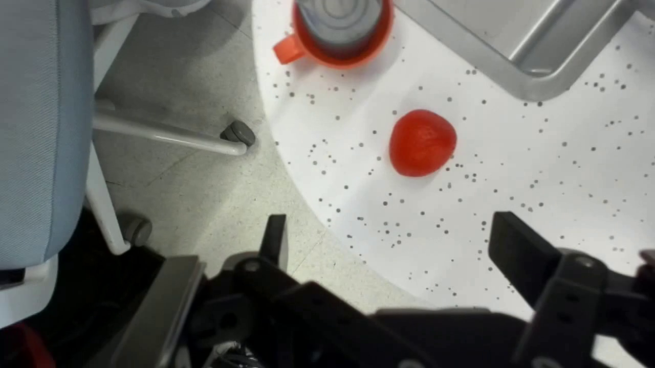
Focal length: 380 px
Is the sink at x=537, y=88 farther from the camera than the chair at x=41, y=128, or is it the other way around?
the chair
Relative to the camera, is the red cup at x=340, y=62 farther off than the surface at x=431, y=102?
no
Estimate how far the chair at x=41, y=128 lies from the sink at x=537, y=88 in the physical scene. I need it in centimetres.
46.9 centimetres
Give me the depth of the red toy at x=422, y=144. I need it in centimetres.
24.5 centimetres
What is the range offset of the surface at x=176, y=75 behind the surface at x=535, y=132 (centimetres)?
59.6 centimetres
